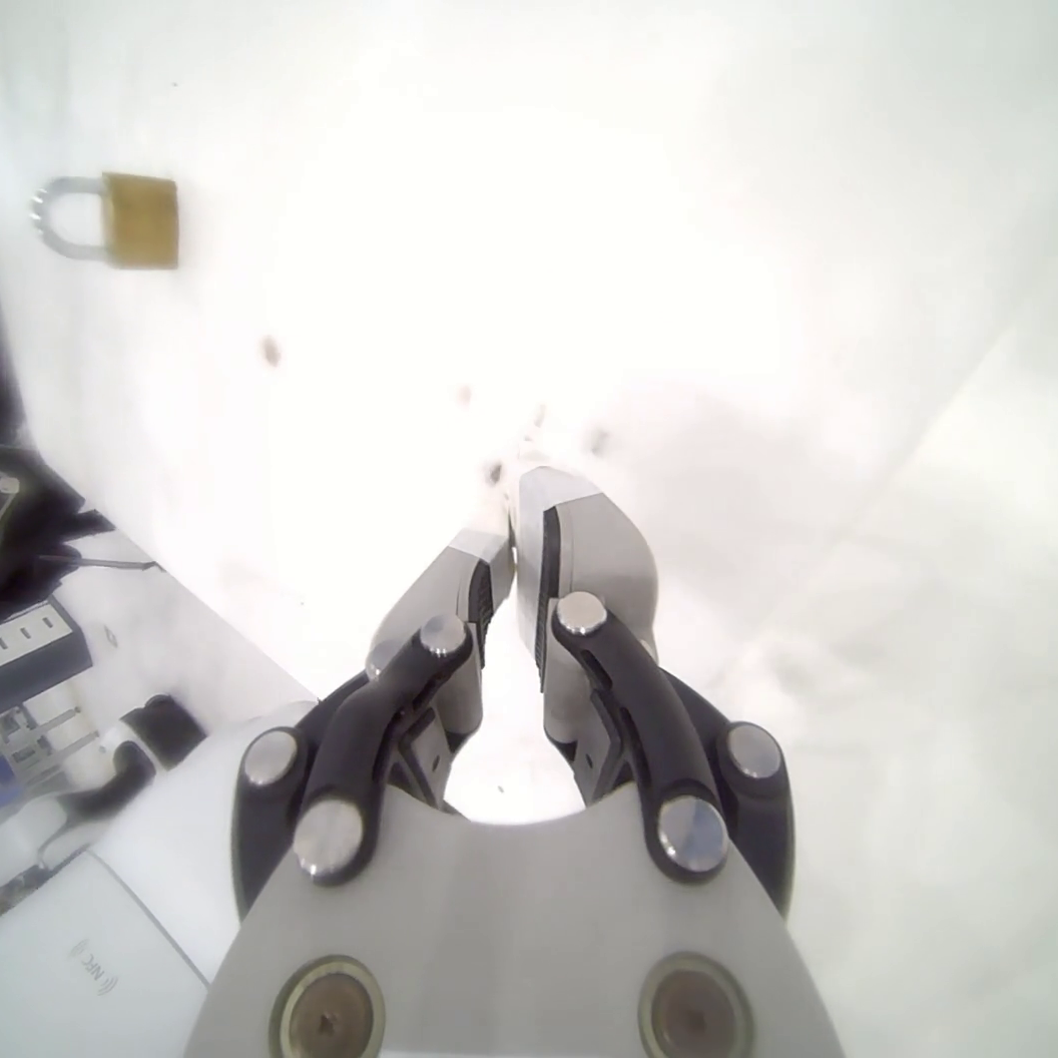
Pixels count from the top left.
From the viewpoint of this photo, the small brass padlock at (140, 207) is 23 centimeters away.
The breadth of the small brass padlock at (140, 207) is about 4 centimeters.
